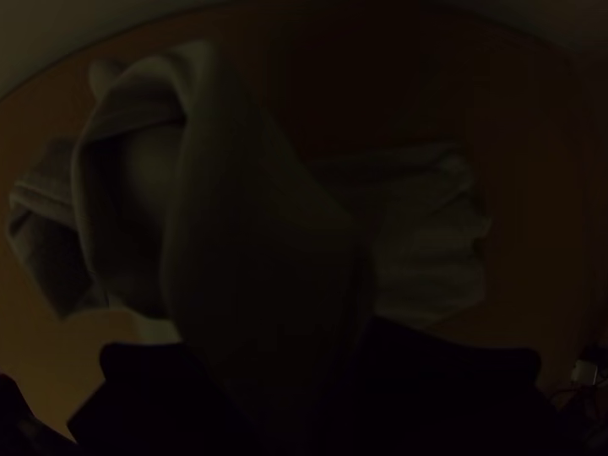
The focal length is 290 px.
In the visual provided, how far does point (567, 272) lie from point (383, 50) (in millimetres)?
452

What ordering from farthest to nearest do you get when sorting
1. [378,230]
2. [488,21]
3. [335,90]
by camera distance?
[488,21]
[335,90]
[378,230]

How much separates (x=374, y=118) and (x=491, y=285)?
9.50 inches

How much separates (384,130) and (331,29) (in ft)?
0.471

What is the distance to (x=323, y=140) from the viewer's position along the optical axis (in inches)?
10.67

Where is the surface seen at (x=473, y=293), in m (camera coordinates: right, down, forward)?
(0.187, 0.073, 0.279)

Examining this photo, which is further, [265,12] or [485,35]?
[485,35]

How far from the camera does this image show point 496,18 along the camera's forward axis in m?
0.349

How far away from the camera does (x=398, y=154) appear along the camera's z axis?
0.272 m

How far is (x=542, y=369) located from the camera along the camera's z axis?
313 millimetres

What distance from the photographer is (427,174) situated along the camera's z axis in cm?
26.5

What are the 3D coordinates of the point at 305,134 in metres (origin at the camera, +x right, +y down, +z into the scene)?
(0.001, -0.089, 0.269)

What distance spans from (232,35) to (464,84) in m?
0.296

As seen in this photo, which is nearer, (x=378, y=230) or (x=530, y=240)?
(x=378, y=230)

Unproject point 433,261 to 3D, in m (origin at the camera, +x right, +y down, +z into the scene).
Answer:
(0.116, 0.030, 0.243)

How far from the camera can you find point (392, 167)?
0.250m

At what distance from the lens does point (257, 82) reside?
0.868 feet

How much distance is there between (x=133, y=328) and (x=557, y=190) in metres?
0.591

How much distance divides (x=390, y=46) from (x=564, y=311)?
49.4 centimetres

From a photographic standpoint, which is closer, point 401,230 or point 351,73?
point 401,230

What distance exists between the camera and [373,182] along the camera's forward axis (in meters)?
0.231

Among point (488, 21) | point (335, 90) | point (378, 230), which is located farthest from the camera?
point (488, 21)

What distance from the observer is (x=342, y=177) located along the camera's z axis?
9.18 inches
